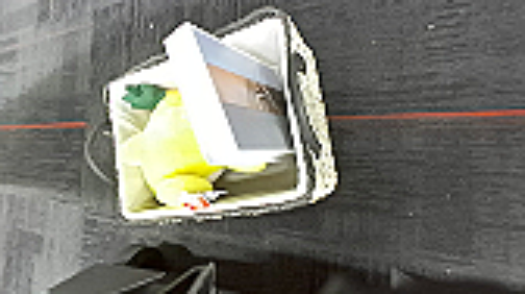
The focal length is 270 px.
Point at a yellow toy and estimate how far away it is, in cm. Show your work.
Position in the image: (160, 148)
Endpoints: (149, 123), (207, 193)
Span in the image = sqrt((207 - 149)**2 + (193 - 123)**2) = 91 px
Physical span ~ 14.9 cm
Depth = focal length * physical span / span in the image = 270 * 14.9 / 91 = 44.2 cm
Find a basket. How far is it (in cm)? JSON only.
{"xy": [264, 29], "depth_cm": 42.7}
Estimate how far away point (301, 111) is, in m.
0.345
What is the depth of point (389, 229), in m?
0.463
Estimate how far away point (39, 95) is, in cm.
97.5
